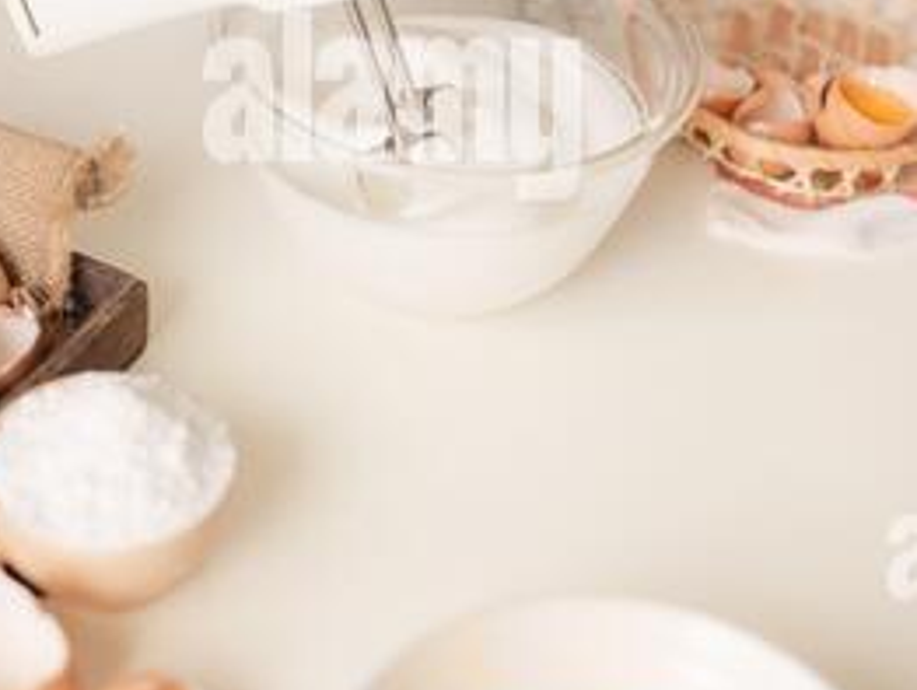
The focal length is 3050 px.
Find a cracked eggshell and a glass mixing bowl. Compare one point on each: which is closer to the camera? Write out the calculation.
Cracked eggshell: at (1, 660), depth ≈ 110.8 cm
Glass mixing bowl: at (481, 201), depth ≈ 124.3 cm
Comparison: 110.8 < 124.3
Answer: cracked eggshell
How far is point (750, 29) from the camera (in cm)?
145.6
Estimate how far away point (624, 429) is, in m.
1.241
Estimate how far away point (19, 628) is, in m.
1.114
